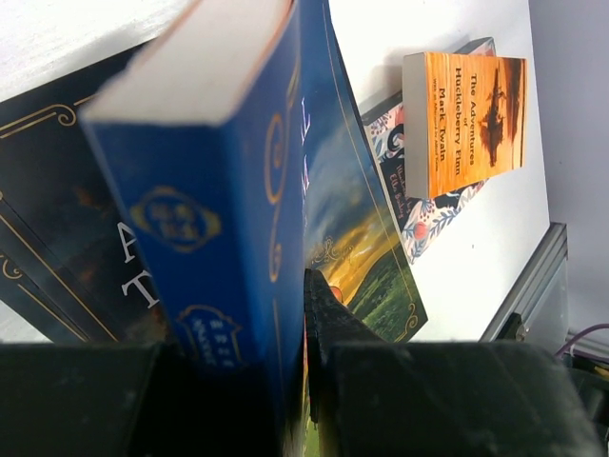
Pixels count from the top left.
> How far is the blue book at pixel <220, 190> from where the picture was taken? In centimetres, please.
3.8 centimetres
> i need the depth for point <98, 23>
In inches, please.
6.5 inches
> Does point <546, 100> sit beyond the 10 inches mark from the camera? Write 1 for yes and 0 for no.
1
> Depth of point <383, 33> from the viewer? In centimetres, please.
28.3 centimetres
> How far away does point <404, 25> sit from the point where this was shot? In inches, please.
11.6 inches
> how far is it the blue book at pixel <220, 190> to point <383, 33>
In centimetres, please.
29.4 centimetres
